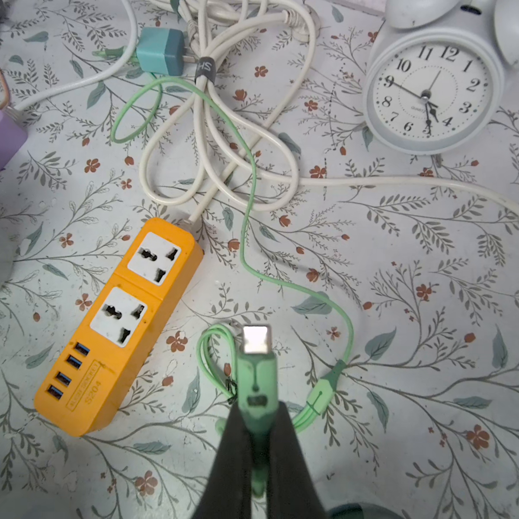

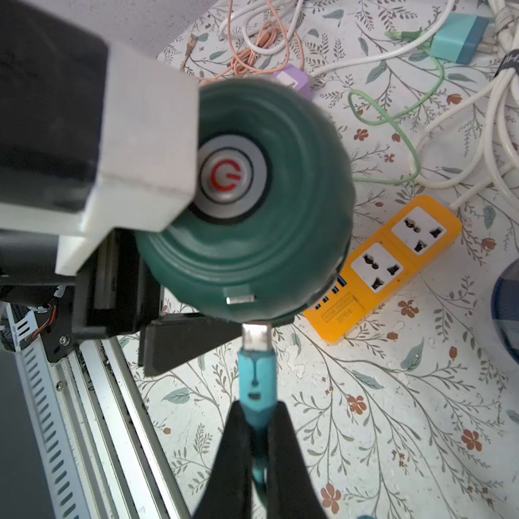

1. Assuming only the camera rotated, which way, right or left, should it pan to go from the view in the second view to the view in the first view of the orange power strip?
Right.
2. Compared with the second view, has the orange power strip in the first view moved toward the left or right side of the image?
Left.
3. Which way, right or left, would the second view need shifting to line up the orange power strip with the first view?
Left.
